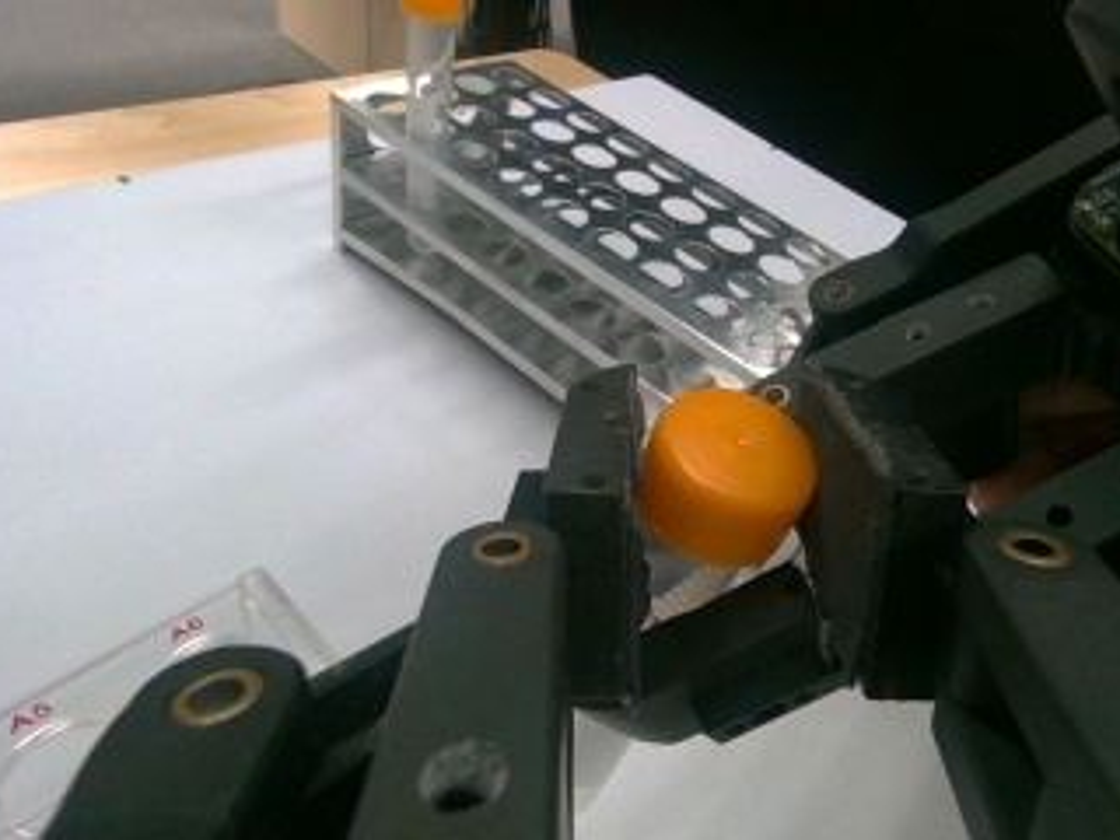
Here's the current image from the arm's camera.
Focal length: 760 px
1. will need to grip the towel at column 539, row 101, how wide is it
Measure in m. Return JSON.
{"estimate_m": null}
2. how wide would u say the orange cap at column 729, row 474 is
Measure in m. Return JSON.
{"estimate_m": 0.02}
